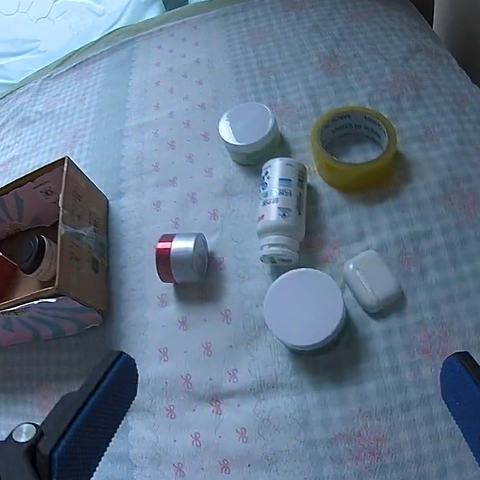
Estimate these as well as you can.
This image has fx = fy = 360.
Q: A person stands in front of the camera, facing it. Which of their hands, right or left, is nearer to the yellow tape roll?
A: Left
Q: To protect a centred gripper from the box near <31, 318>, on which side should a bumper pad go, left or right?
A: Left
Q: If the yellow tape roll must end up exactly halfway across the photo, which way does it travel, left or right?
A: Left
